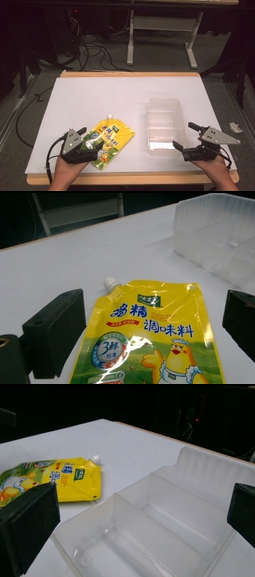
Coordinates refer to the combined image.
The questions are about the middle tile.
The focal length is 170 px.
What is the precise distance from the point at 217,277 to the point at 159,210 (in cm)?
36.4

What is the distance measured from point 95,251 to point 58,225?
1383 mm

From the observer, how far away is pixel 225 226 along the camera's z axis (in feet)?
1.118

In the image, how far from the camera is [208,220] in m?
0.377

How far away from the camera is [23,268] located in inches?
13.48

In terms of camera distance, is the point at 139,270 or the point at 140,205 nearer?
the point at 139,270

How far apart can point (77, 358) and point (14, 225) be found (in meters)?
1.692

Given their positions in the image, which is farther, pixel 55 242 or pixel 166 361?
pixel 55 242

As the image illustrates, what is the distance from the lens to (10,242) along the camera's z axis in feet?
4.670

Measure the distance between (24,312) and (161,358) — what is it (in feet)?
0.666

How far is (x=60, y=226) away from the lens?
157.6 cm

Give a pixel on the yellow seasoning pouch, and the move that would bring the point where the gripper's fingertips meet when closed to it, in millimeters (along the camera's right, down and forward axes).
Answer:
(148, 339), offset (6, 48, 74)

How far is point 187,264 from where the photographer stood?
1.068 feet

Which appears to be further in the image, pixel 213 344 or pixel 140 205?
pixel 140 205

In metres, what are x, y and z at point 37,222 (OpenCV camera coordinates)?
(-0.759, -0.566, 1.510)

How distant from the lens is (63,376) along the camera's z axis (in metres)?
0.185

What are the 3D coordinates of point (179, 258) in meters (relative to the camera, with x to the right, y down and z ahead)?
(0.103, -0.060, 0.341)

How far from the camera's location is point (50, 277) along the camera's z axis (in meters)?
0.316
